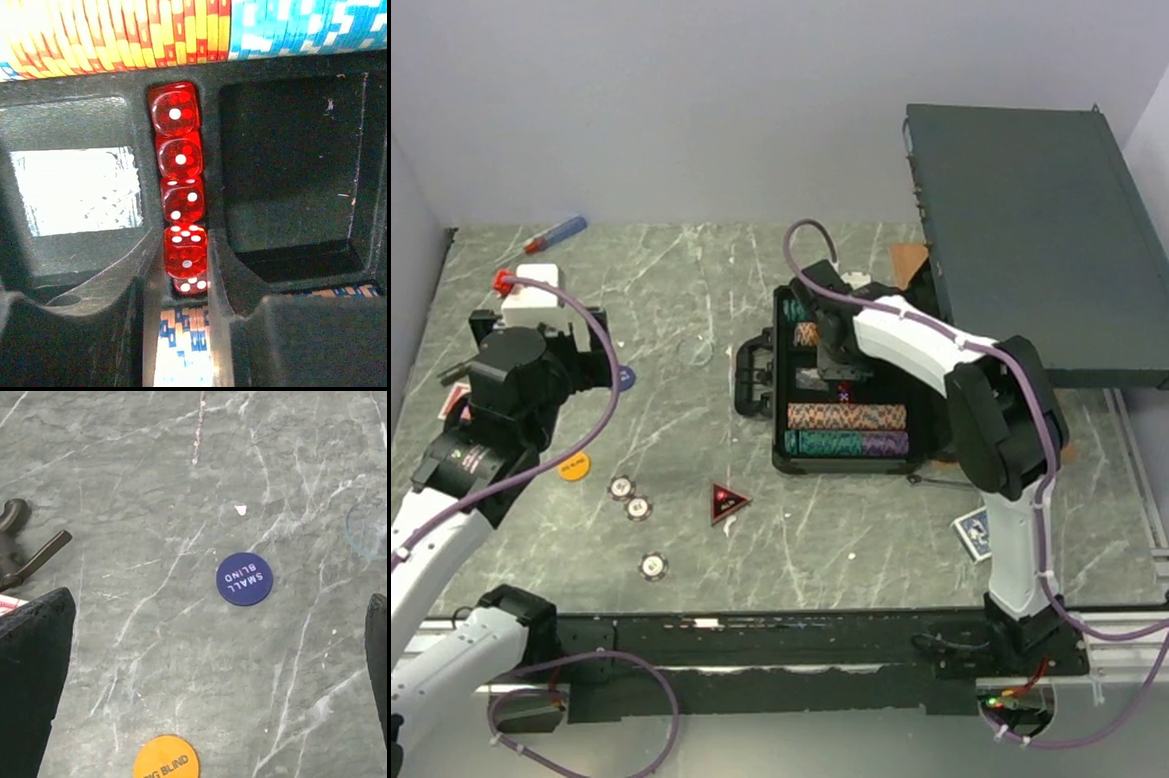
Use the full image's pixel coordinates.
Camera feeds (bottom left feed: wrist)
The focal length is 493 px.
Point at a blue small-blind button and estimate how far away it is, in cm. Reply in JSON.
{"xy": [244, 579], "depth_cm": 42.0}
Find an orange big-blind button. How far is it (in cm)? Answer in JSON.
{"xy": [165, 770], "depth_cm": 35.8}
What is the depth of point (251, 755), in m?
0.365
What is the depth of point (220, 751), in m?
0.366
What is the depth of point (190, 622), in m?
0.407
